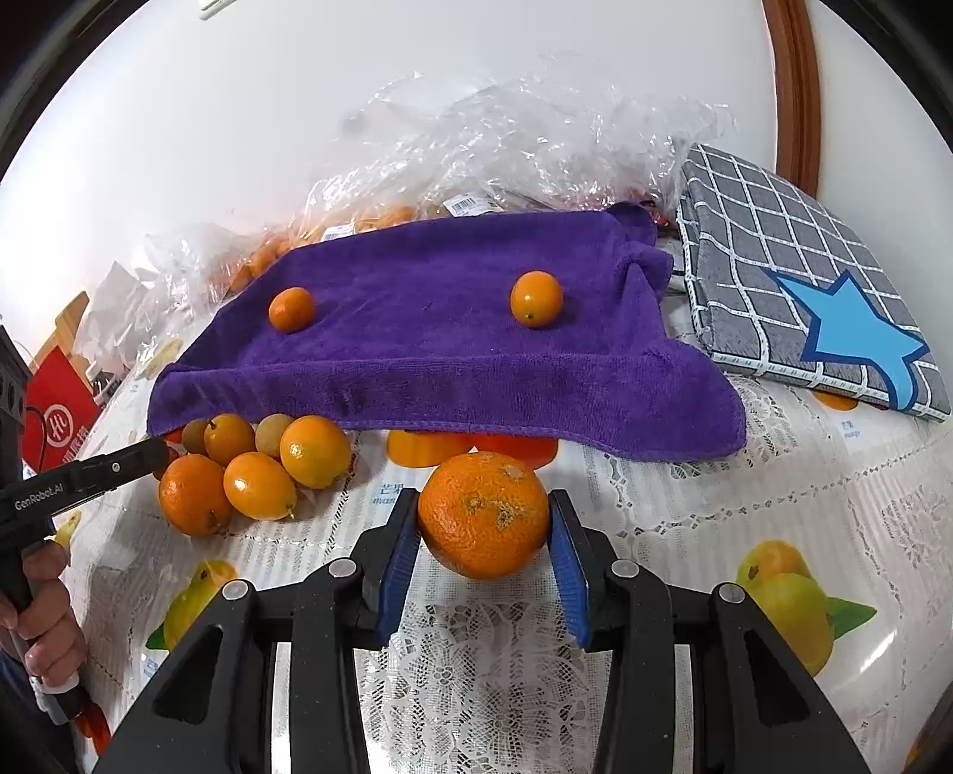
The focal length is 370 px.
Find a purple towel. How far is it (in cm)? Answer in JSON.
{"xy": [415, 340], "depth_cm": 22.6}
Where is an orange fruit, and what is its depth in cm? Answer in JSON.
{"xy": [481, 506], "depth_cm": 10.0}
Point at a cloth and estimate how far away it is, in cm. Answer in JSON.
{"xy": [762, 246], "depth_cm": 21.8}
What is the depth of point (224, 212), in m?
0.429
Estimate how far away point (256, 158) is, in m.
0.374
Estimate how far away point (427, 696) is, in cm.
9.3
